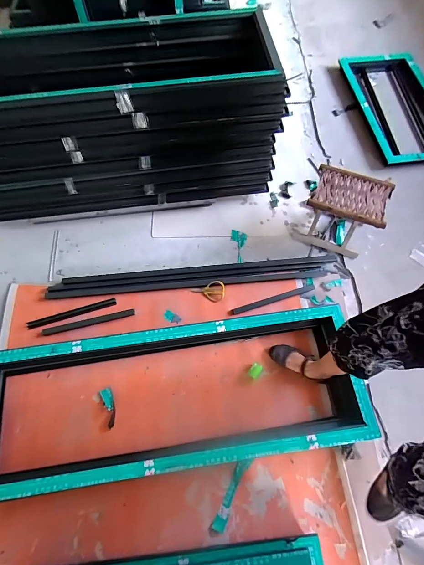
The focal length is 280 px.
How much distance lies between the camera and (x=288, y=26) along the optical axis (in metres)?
2.043

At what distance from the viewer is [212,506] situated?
100.3cm

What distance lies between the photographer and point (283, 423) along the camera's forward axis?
1089 mm

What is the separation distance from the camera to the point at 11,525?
1.006 metres

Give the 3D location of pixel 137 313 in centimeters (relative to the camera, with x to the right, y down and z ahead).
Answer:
(-33.8, 14.0, 128.4)

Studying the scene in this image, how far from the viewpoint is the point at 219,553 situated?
2.915 ft

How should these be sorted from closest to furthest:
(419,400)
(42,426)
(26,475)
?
(26,475) < (42,426) < (419,400)

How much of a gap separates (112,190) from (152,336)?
743 mm

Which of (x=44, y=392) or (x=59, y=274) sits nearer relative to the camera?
(x=44, y=392)

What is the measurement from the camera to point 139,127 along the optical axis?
42.54 inches

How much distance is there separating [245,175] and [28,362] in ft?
4.147

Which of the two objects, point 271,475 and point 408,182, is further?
point 408,182

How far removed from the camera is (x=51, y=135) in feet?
3.482

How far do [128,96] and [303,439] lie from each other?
1329mm

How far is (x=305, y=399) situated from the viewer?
3.717ft

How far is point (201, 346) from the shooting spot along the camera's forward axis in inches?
48.02

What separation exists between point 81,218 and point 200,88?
0.868 metres

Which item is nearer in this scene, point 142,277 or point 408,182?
point 142,277

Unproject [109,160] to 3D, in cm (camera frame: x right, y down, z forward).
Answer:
(-44.4, -52.7, 121.6)

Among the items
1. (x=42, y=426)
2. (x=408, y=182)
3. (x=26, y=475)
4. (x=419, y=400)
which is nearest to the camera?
(x=26, y=475)

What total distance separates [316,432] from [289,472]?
204 mm

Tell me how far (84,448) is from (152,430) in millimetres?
257

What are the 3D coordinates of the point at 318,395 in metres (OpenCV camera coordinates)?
(0.432, 0.458, 1.139)
